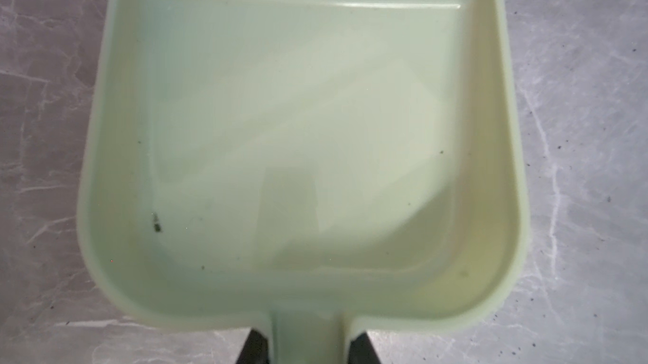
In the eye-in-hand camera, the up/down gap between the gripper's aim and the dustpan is 2.5cm up.
